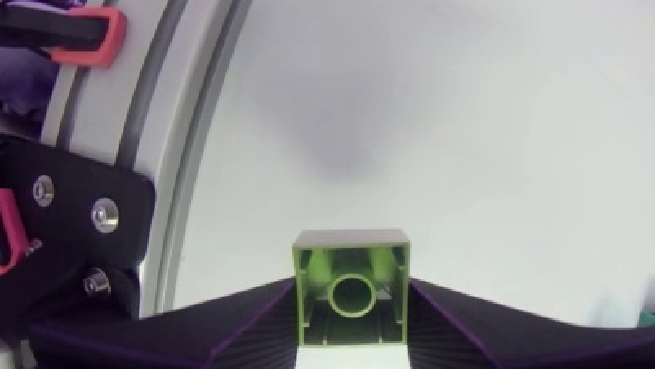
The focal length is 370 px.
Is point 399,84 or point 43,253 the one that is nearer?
point 43,253

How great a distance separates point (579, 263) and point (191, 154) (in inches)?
8.40

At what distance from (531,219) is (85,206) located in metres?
0.213

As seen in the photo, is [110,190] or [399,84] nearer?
[110,190]

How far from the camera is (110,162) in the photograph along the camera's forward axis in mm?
139

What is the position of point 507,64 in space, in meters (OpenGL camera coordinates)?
(0.096, 0.065, -0.176)

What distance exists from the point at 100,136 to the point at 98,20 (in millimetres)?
52

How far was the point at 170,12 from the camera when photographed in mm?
144

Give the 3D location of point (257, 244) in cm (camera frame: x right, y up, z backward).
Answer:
(-3.4, -2.9, -17.7)

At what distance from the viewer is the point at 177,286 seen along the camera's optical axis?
178 millimetres

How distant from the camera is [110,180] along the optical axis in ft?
0.437

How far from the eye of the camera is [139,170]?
5.50 inches

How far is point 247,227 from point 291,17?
110 millimetres

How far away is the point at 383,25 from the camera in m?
0.179

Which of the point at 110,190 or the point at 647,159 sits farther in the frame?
the point at 647,159

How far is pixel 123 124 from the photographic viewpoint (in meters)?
0.140

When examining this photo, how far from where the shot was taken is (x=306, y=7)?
0.180 metres

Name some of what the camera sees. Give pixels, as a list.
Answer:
- lime brick [350, 260]
